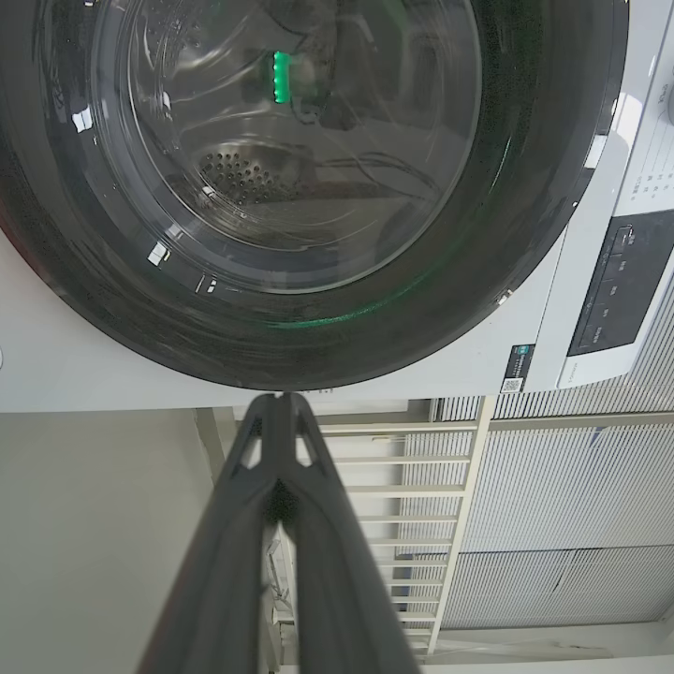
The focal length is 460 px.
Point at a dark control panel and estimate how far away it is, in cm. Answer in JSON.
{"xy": [626, 280], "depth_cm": 42.0}
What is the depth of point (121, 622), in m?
0.924
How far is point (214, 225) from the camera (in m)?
0.403
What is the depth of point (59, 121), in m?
0.316
